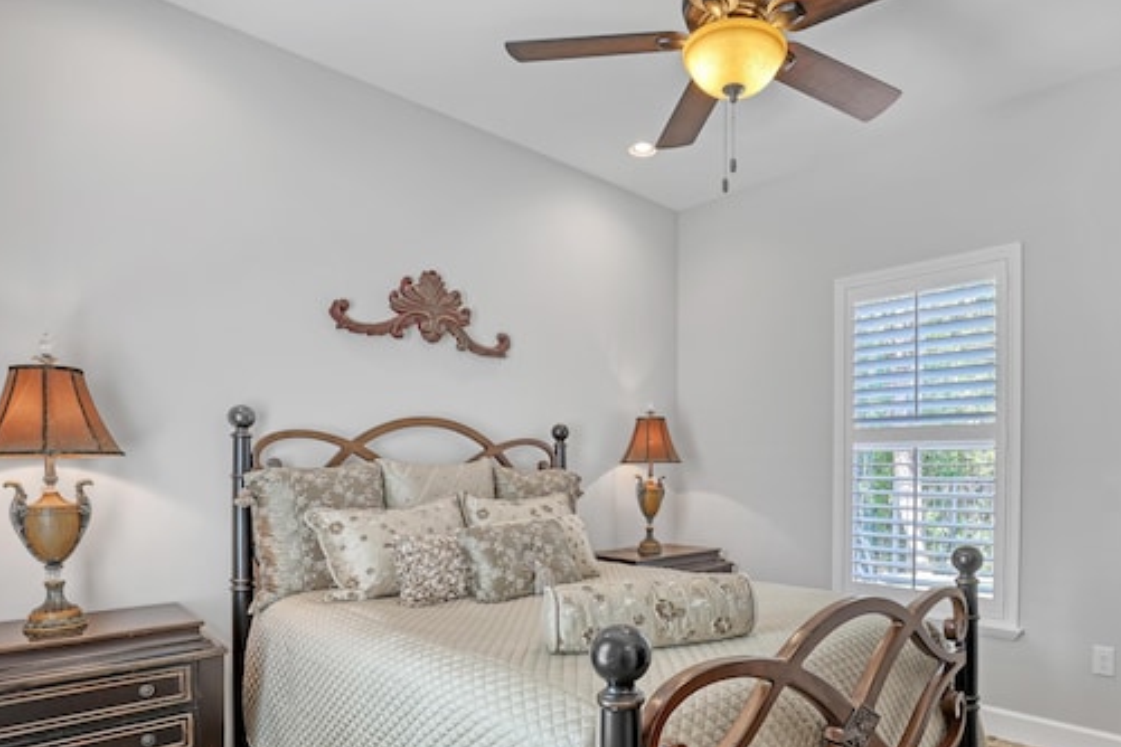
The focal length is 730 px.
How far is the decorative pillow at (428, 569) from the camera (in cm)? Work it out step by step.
Edges: (395, 569), (470, 569)
True size ≈ 26.9 cm
Size in the image = 470 - 395 = 75 px
Distance = focal length * true size / size in the image = 730 * 26.9 / 75 = 261.8 cm
